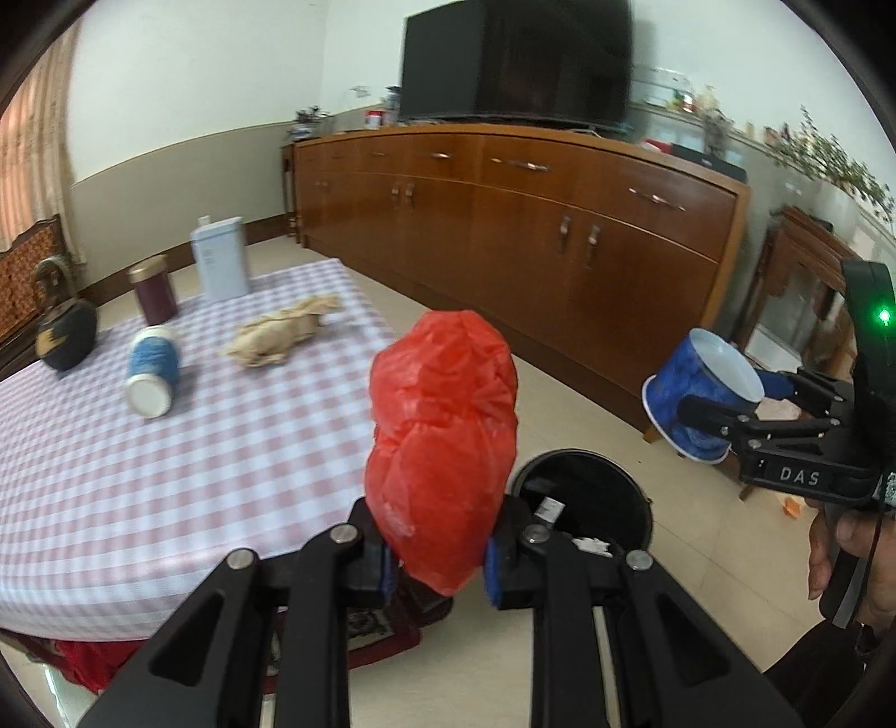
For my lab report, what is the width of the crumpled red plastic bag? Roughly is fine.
37 millimetres
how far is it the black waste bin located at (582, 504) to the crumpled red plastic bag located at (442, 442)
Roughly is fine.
623 millimetres
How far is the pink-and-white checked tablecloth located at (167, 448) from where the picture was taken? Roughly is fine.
239 millimetres
